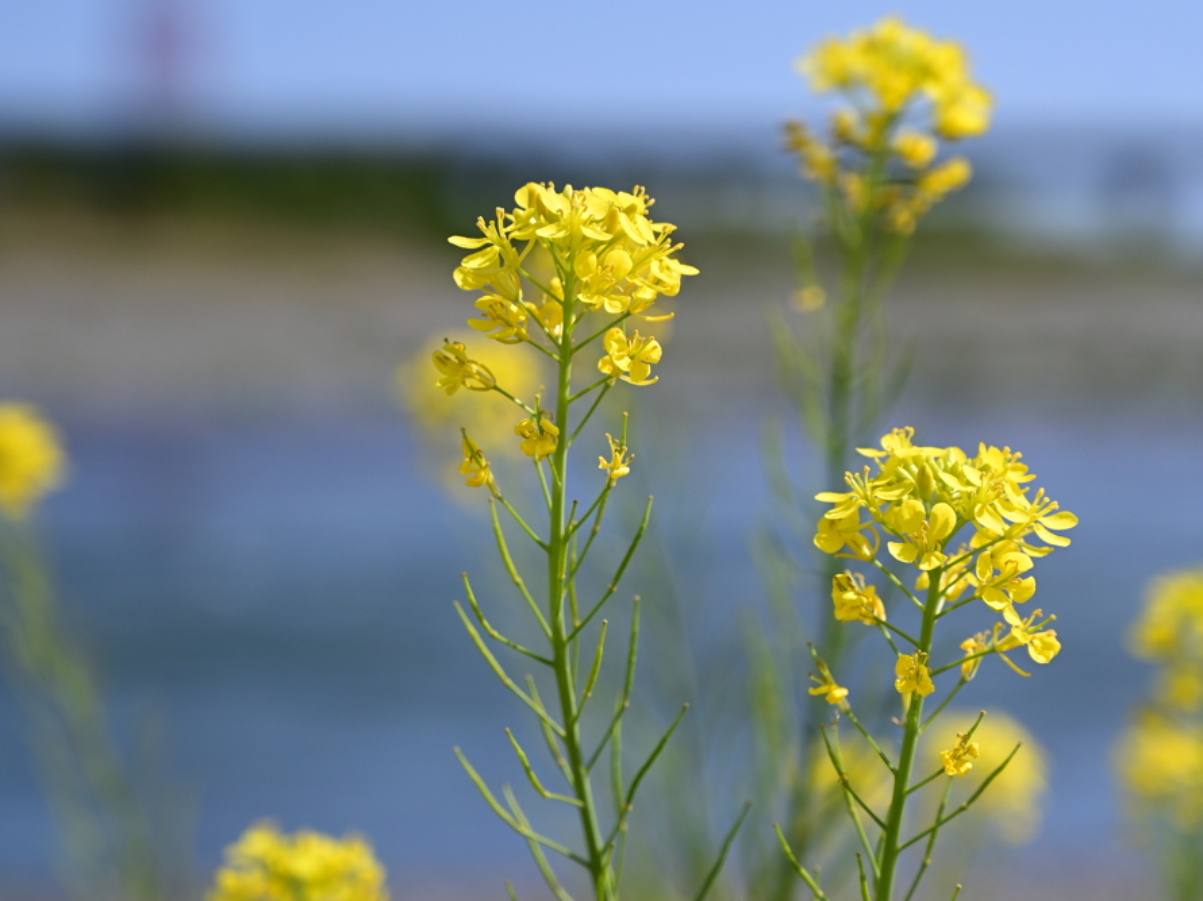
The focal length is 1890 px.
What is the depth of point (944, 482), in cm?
42.2
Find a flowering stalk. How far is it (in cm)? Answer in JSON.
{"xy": [948, 578], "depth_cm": 42.3}
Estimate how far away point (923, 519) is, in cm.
41.6
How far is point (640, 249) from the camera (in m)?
0.42
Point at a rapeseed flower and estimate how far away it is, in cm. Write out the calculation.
Position in the image: (953, 534)
Opposite edges: (858, 453), (1059, 640)
Size in pixels = sqrt((1059 - 858)**2 + (640 - 453)**2) = 275 px
Physical size ~ 6.2 cm
Distance = focal length * physical size / size in pixels = 1890 * 6.2 / 275 = 42.6 cm
